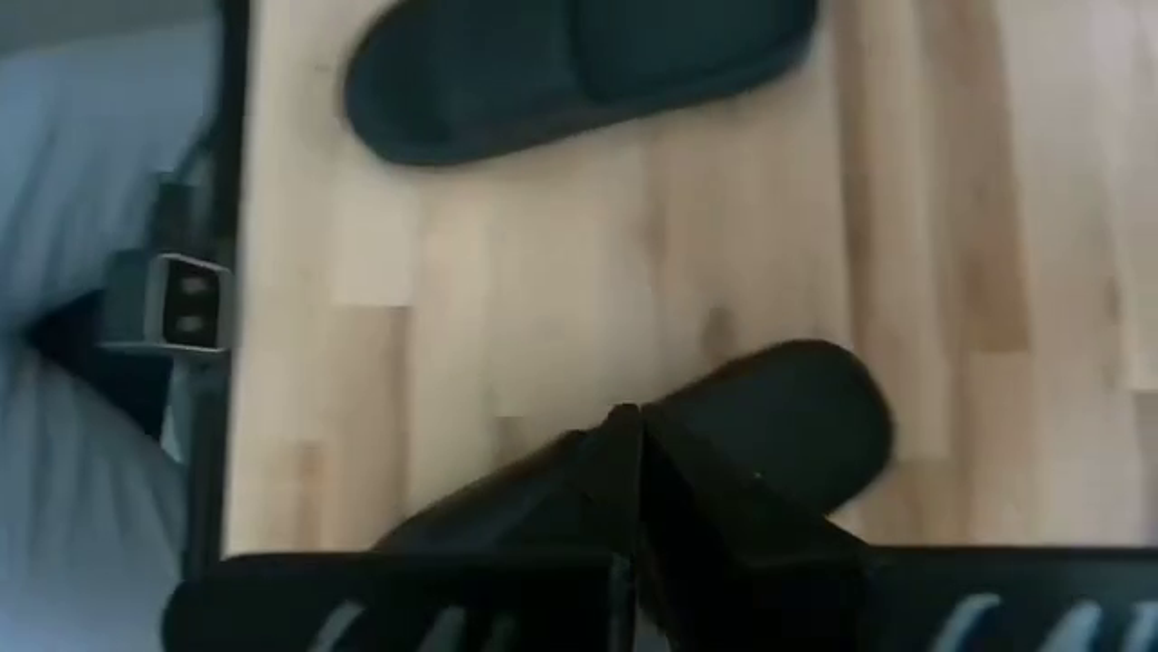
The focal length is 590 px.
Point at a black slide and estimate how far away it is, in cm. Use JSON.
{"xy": [484, 78], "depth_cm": 26.2}
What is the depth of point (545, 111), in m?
0.253
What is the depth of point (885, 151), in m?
0.297
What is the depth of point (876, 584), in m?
0.035
